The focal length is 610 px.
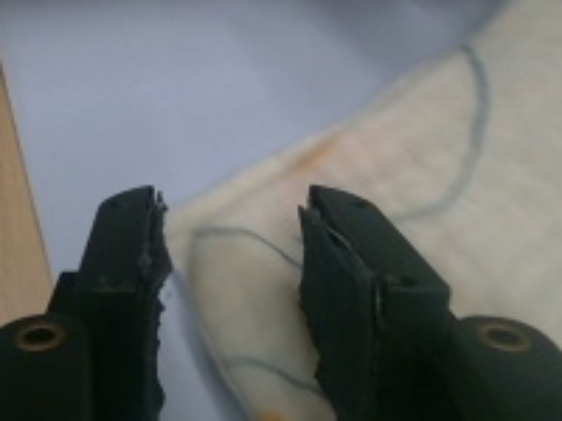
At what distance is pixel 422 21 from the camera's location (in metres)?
0.161

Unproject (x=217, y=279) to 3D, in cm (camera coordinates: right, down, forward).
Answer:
(-1.2, 1.2, 11.1)

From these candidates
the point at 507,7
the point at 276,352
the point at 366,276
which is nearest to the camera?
the point at 366,276

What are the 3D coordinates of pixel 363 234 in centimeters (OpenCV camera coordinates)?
(1.1, 0.3, 8.7)

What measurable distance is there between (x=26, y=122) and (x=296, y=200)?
0.267 ft

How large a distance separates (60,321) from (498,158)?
3.29 inches

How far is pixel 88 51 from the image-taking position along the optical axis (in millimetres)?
165

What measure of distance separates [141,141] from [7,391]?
0.325 feet

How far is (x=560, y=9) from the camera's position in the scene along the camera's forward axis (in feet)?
0.453

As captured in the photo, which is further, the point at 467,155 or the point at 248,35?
the point at 248,35

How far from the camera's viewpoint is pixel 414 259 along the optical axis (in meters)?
0.080

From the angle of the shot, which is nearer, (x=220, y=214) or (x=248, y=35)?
(x=220, y=214)

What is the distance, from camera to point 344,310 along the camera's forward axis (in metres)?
0.083

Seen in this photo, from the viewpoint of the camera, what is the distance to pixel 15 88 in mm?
161

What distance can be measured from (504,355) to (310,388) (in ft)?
0.118

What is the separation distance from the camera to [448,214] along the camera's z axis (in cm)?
11.2

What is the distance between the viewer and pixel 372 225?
9.0 cm

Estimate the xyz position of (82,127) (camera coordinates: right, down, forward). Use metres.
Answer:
(-0.051, -0.022, 0.153)

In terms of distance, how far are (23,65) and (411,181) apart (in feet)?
0.371

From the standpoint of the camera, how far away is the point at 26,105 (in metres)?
0.158

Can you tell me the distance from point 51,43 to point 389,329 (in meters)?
0.137

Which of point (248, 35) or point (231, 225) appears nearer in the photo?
point (231, 225)

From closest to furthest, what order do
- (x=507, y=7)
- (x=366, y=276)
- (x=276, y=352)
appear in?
(x=366, y=276) → (x=276, y=352) → (x=507, y=7)
